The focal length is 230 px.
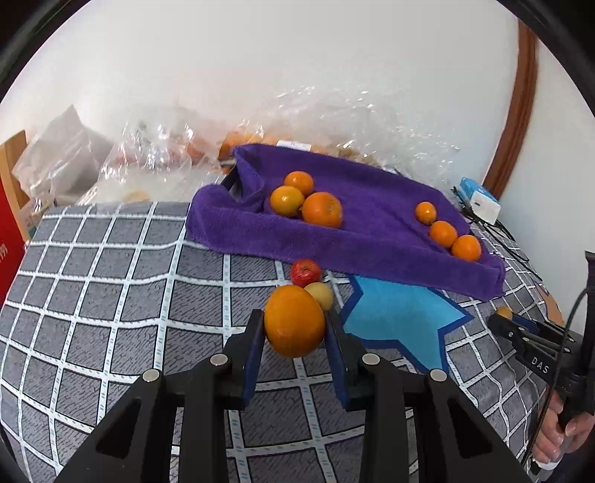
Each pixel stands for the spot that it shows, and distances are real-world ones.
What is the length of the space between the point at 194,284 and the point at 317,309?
0.316 ft

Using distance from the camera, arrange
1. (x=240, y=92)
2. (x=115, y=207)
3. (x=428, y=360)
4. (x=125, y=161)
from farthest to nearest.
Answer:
(x=240, y=92) → (x=125, y=161) → (x=115, y=207) → (x=428, y=360)

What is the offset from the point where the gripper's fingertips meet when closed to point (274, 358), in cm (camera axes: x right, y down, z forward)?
(-1.2, 2.8, 0.1)

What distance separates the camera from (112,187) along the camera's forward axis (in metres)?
0.20

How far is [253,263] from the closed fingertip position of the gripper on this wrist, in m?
0.07

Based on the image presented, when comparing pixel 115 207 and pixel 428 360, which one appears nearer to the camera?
pixel 428 360

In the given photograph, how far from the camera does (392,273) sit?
190mm

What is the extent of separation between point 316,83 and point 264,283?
16.37 inches

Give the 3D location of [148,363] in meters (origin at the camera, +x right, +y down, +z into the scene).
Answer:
(-0.087, 0.063, 0.105)

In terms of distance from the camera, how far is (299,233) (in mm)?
171

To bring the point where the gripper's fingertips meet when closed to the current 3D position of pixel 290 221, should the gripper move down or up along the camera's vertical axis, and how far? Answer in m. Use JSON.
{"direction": "up", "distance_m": 0.061}

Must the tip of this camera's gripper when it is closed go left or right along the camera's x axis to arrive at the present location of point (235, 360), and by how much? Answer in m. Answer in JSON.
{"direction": "left", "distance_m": 0.021}

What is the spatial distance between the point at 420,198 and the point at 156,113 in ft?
1.46

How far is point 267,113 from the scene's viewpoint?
0.34 meters

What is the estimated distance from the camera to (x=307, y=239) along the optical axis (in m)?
0.17

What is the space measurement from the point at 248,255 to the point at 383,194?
250 millimetres

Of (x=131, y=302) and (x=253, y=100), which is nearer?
(x=131, y=302)

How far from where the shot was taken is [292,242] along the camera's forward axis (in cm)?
17.6

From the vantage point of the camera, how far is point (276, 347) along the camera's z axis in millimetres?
104

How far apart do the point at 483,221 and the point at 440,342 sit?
44.4cm

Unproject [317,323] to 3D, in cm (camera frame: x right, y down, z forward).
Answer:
(1.1, 3.1, 10.5)

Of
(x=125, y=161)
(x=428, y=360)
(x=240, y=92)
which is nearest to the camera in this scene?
(x=428, y=360)

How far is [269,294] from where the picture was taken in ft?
0.55

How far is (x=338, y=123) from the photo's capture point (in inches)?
14.81

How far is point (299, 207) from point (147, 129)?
257mm

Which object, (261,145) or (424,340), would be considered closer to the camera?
(424,340)

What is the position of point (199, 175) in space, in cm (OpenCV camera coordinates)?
(-11.9, -10.4, 25.8)
